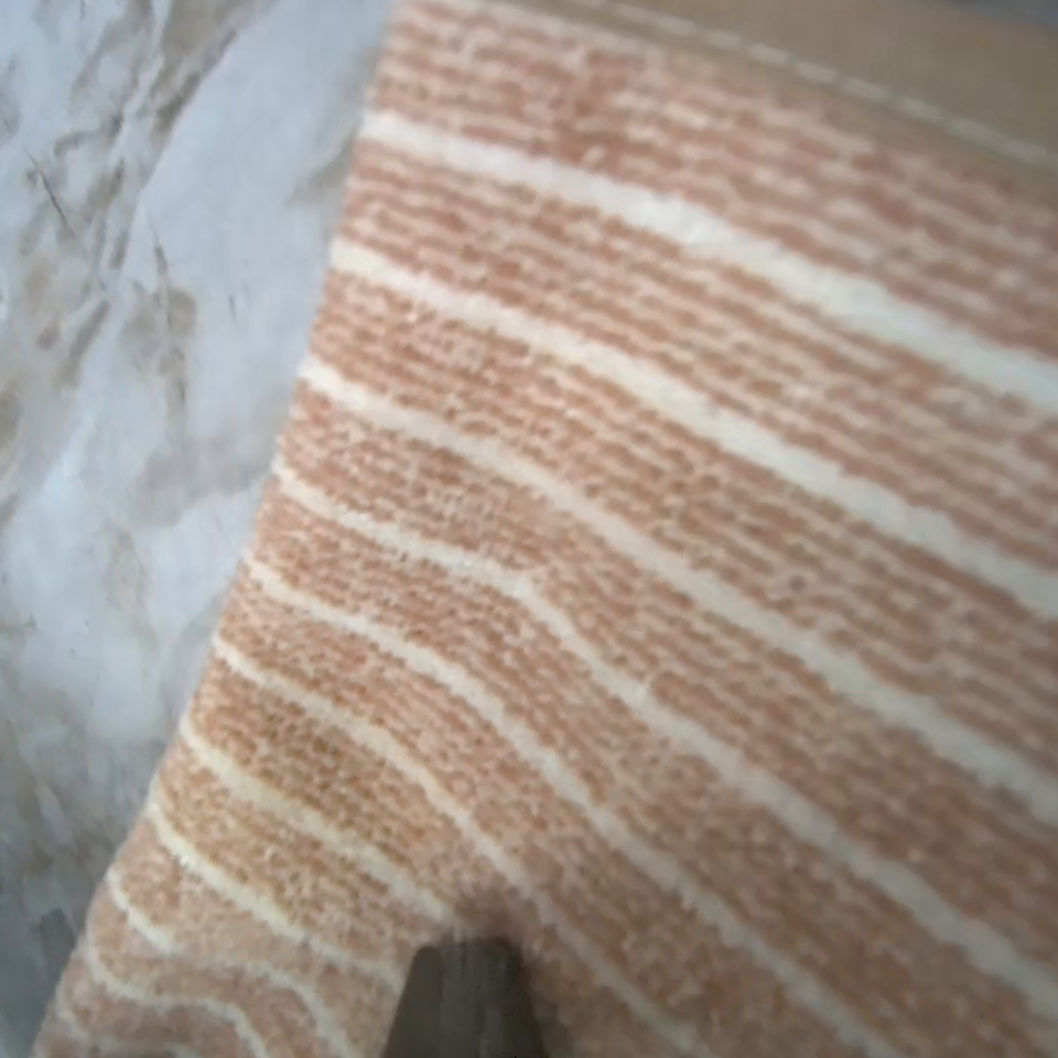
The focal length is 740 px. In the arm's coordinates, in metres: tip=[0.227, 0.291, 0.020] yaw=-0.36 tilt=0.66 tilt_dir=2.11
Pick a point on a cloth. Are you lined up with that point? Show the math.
Cloth: pixel (883, 624)
Spot straight below the gripper: (472, 985)
Error right in the picture ~ 0.044 m
Error up in the picture ~ 0.048 m
Picture right, in the arm's axes = (cos(yaw), sin(yaw)) = (cos(-0.36), sin(-0.36)) = (0.936, -0.352)
Picture up, in the arm's axes = (-sin(yaw), cos(yaw)) = (0.352, 0.936)
Move = error right * picture right + error up * picture up = 0.044 * (0.936, -0.352) + 0.048 * (0.352, 0.936) = (0.058, 0.029) m
Target = tip + move = (0.227, 0.291) + (0.058, 0.029) = (0.285, 0.320) m
Distance to move = sqrt(0.058**2 + 0.029**2) = 0.065 m
Lined up (within 0.02 m)? 0.065 >= 0.02, so no
